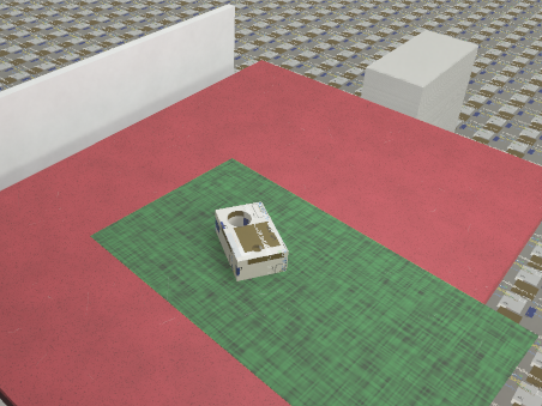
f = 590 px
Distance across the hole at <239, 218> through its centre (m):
0.038
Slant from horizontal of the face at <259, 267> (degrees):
90
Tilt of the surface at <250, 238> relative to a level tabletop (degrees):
1
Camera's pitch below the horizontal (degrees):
39
